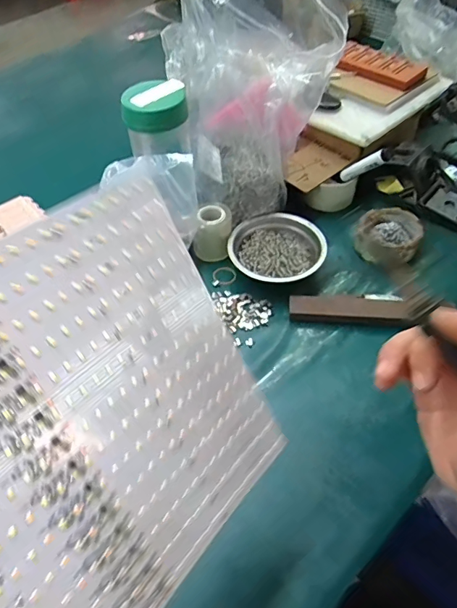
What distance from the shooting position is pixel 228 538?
408 mm

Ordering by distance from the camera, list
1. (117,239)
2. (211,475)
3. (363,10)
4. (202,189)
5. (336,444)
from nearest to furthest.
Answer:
(117,239) → (211,475) → (336,444) → (202,189) → (363,10)

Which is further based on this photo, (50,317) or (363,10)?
(363,10)

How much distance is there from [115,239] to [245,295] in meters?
0.350

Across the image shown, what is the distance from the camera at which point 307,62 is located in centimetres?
50.6

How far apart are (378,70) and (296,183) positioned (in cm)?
26.8

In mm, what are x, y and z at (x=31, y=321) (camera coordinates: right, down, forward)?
(-105, 10, 234)

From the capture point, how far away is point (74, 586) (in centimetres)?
23.7

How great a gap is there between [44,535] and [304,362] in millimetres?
371

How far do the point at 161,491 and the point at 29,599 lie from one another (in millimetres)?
91

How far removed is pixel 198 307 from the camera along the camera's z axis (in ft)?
1.031

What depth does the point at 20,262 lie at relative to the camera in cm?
23.3

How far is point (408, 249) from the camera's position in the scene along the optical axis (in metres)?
0.621

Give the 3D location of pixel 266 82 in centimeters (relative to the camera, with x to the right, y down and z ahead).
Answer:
(4.4, -25.9, 53.4)

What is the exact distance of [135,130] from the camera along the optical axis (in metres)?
0.575

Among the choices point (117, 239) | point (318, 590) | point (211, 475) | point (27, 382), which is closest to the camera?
point (27, 382)

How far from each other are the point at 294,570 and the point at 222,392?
0.656ft

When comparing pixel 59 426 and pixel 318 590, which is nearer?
pixel 59 426

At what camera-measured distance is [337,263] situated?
0.662 m

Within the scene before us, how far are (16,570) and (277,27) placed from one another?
0.510m

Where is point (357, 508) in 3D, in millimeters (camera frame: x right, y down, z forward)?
(122, 196, 438)

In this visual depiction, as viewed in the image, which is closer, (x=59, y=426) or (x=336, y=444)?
(x=59, y=426)

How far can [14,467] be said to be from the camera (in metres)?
0.221
